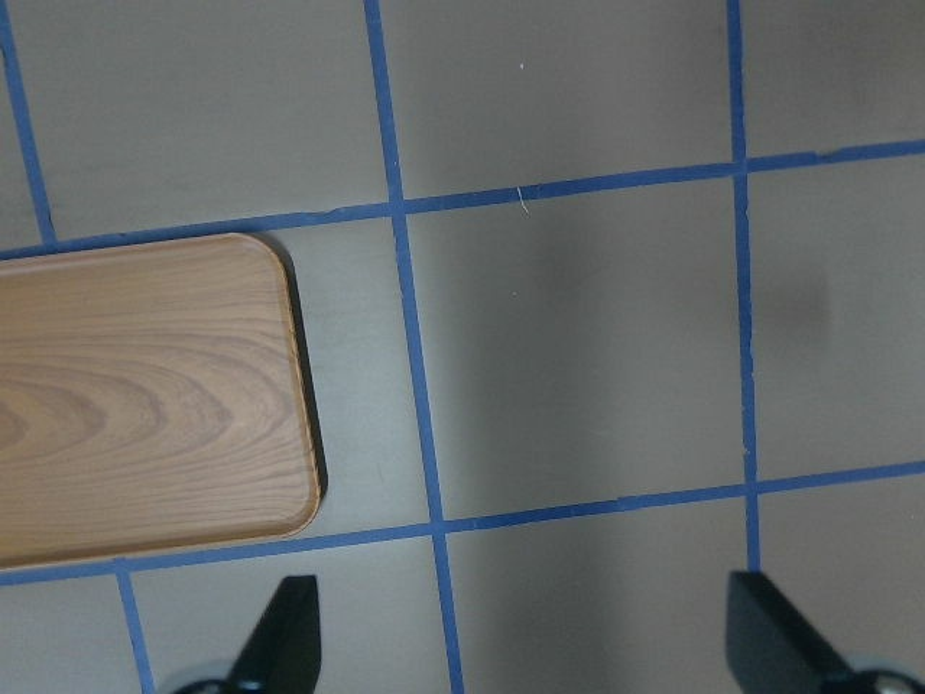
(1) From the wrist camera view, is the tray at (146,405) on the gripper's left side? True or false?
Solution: True
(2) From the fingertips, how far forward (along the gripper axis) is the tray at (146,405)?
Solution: About 32.3 cm
